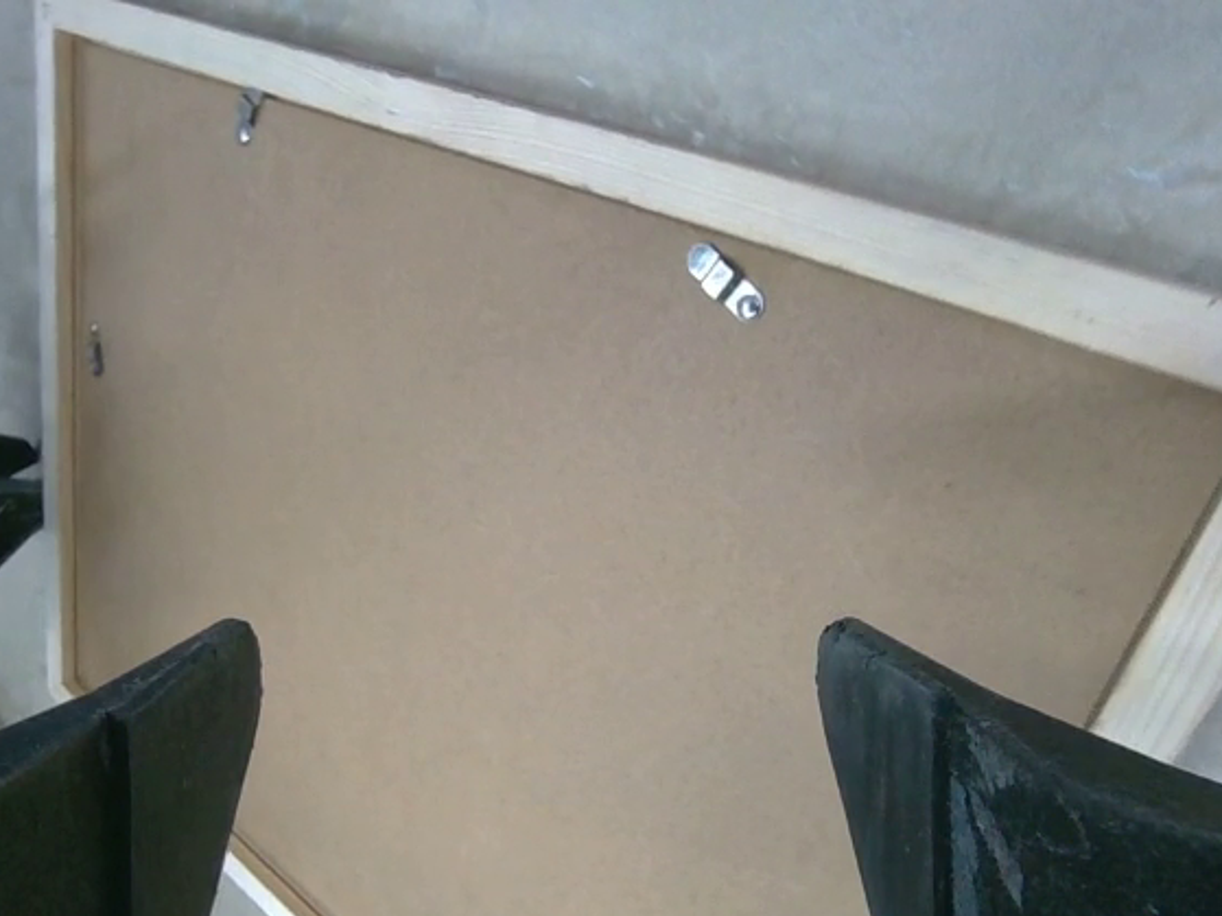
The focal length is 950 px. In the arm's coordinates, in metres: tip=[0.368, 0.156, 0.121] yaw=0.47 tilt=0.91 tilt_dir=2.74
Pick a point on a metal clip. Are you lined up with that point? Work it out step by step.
Metal clip: pixel (250, 97)
Where the gripper would land, going straight down: (826, 518)
Gap right in the picture ~ -0.209 m
Gap up in the picture ~ 0.118 m
Picture right, in the arm's axes = (cos(yaw), sin(yaw)) = (cos(0.47), sin(0.47)) = (0.892, 0.453)
Picture up, in the arm's axes = (-sin(yaw), cos(yaw)) = (-0.453, 0.892)
Move = gap right * picture right + gap up * picture up = -0.209 * (0.892, 0.453) + 0.118 * (-0.453, 0.892) = (-0.240, 0.011) m
Target = tip + move = (0.368, 0.156) + (-0.240, 0.011) = (0.128, 0.167) m
Length of the move = sqrt((-0.240)**2 + 0.011**2) = 0.240 m
Lined up (within 0.02 m)? 0.240 >= 0.02, so no
